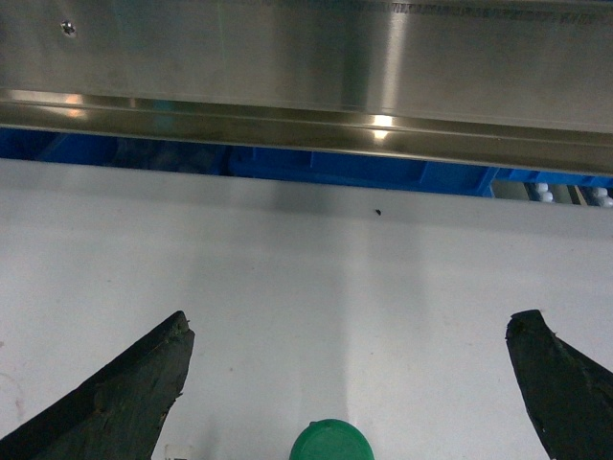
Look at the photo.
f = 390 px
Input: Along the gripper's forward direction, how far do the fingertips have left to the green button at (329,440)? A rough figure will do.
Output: 2 centimeters
